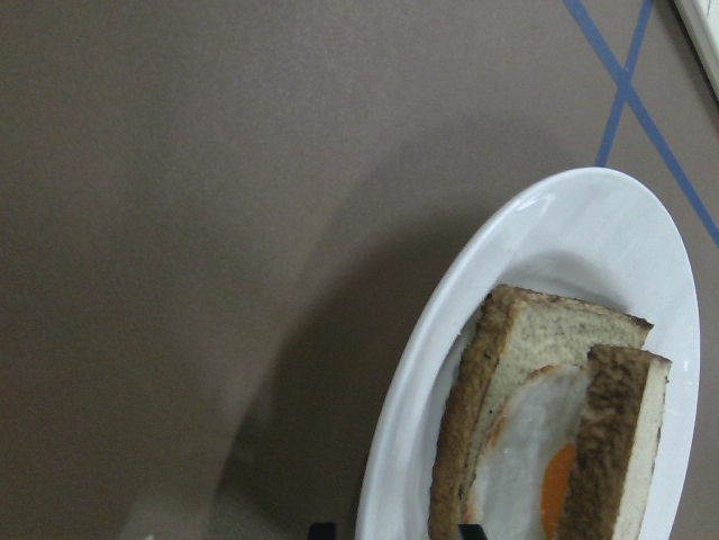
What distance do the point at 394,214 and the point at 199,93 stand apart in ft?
0.23

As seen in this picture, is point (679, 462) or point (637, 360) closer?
point (637, 360)

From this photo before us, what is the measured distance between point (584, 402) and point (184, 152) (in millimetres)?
138

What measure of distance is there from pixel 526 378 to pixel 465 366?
1.02 inches

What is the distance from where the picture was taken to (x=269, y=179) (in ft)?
0.47

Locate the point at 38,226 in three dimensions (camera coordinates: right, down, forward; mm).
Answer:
(-68, -10, 110)

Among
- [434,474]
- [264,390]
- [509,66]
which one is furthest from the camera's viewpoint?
[509,66]

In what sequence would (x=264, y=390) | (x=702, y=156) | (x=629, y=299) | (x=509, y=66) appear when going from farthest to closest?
(x=702, y=156)
(x=629, y=299)
(x=509, y=66)
(x=264, y=390)

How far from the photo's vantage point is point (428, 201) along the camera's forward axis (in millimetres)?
182

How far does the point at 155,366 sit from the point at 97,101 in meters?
0.06

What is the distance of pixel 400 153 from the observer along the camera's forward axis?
17.2 cm

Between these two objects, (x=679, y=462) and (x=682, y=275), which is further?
(x=679, y=462)

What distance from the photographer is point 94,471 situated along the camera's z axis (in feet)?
0.40

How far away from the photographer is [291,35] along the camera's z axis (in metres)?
0.14

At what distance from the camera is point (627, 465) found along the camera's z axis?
150 mm

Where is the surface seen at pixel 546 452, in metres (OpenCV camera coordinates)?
(0.067, 0.064, 0.188)

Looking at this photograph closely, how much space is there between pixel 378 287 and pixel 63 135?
0.318ft

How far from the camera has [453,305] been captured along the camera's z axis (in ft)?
0.49

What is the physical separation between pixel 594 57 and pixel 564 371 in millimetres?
148

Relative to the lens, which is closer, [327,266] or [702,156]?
[327,266]

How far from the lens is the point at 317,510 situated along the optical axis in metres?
0.16

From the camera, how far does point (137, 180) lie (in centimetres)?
12.2

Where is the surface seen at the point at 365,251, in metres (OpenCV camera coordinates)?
(0.002, -0.007, 0.166)
